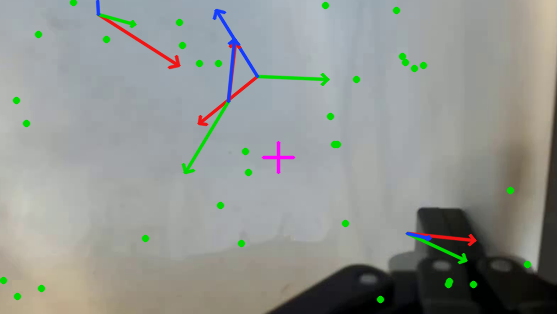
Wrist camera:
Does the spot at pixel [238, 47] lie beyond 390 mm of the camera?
No

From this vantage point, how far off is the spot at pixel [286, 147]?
~246 mm

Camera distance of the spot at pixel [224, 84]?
~239 mm

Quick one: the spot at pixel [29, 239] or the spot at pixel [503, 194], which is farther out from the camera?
The spot at pixel [29, 239]

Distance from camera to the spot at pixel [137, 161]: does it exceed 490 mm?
No

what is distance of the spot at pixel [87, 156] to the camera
~250 mm

